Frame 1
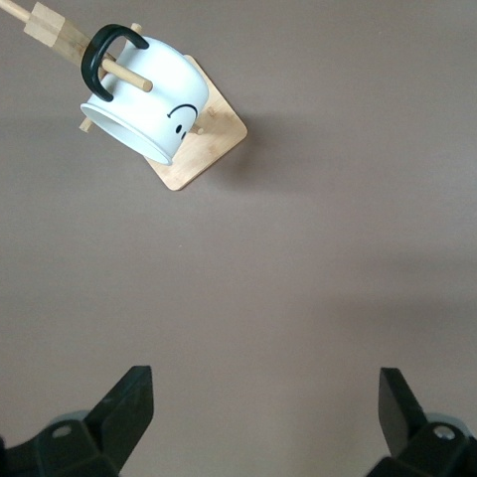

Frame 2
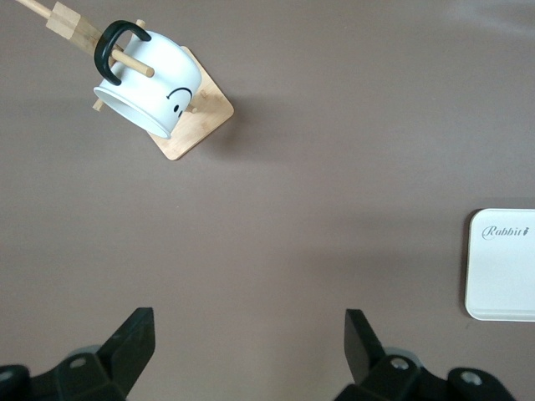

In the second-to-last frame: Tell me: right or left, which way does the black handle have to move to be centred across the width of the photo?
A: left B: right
B
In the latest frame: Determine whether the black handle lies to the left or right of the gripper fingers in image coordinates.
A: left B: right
A
